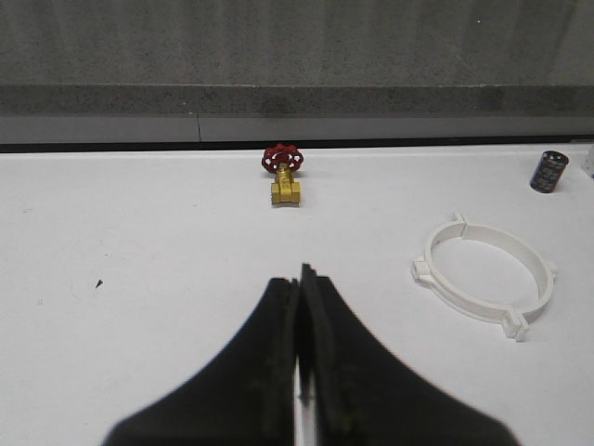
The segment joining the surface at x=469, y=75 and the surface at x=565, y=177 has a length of 18.0 cm.
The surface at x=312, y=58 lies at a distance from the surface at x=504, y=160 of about 29.7 cm.
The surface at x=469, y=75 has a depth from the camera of 59.7 cm.
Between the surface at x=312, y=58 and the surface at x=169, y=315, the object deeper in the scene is the surface at x=312, y=58.
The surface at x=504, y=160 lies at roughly 62.1 cm from the camera.
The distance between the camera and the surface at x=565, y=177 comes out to 59.3 cm.
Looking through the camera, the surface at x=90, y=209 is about 51.9 cm away.
